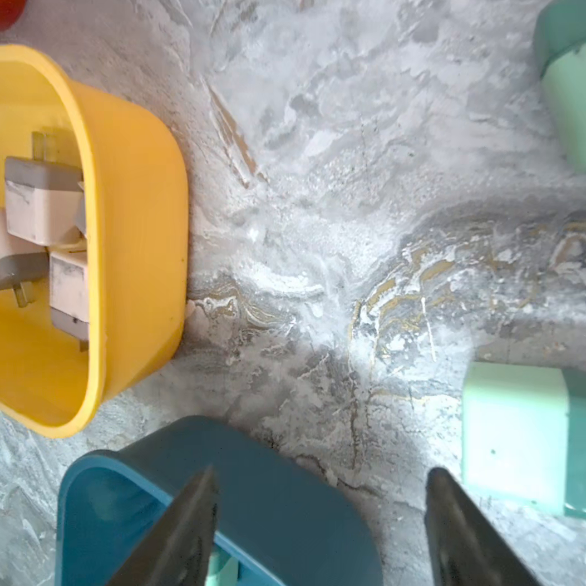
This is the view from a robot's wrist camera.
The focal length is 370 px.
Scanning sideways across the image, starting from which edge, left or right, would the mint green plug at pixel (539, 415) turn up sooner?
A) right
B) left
A)
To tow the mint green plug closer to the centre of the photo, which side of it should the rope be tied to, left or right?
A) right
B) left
B)
